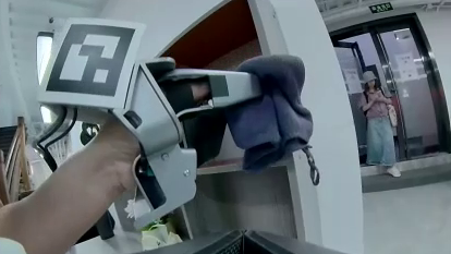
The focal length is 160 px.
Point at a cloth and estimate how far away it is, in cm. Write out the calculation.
Location: (270, 127)
Edges: (259, 56), (276, 162)
Span in the image = sqrt((276 - 259)^2 + (162 - 56)^2) = 107 px
Physical span: about 12.0 cm
Depth = focal length * physical span / span in the image = 160 * 12.0 / 107 = 17.9 cm
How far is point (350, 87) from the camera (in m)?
2.331
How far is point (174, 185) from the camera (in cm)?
12.5
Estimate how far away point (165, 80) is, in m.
0.110
